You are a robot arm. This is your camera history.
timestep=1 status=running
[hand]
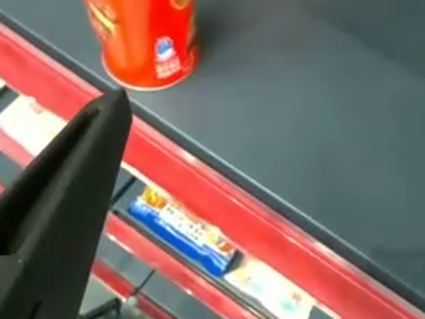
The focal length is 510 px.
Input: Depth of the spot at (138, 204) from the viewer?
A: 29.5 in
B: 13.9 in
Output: A
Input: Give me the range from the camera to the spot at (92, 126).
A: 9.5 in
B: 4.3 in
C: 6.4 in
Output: B
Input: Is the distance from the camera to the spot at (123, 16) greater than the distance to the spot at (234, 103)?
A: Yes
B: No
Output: B
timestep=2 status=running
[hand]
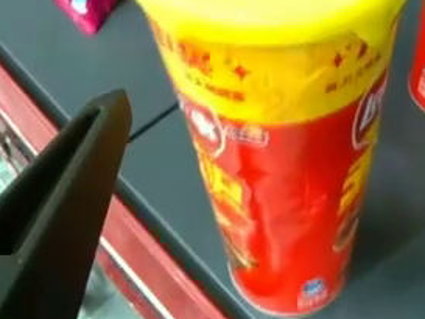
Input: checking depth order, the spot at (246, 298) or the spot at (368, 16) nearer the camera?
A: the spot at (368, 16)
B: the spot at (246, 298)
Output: A
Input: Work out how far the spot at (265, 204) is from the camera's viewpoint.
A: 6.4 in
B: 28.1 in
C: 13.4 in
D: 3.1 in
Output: A
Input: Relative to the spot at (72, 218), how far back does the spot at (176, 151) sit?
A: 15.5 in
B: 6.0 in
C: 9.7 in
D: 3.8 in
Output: C
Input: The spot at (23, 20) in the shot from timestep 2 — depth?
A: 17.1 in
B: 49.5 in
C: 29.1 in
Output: A
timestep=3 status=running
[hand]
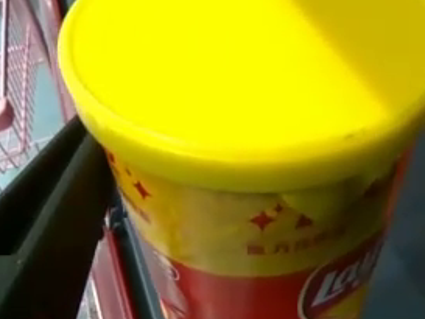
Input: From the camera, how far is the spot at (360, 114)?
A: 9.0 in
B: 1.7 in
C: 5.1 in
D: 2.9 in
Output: D
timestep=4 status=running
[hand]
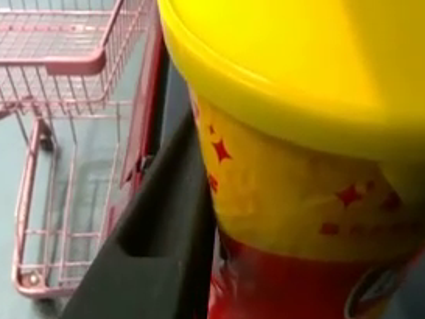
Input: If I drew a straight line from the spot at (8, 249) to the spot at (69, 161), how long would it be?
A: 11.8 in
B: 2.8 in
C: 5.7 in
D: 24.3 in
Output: A
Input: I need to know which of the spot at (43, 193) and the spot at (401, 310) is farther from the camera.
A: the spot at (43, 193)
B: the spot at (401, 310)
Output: A
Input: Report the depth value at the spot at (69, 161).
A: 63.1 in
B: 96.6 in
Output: A
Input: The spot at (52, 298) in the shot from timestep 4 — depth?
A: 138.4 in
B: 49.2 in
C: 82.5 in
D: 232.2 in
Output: B
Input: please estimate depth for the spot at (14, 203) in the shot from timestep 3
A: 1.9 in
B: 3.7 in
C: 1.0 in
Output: B
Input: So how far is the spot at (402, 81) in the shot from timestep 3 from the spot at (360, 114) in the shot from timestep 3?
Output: 0.4 in.
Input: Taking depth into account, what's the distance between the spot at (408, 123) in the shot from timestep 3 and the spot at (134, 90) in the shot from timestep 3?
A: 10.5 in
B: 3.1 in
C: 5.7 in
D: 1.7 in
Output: D
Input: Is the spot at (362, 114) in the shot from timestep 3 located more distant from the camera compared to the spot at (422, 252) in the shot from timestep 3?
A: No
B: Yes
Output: A
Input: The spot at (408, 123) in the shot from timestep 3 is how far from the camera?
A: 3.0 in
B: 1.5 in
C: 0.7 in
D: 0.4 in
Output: A
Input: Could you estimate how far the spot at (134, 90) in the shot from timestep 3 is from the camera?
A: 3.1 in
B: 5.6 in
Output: A
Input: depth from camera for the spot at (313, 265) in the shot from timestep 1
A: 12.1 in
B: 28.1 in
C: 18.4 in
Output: A
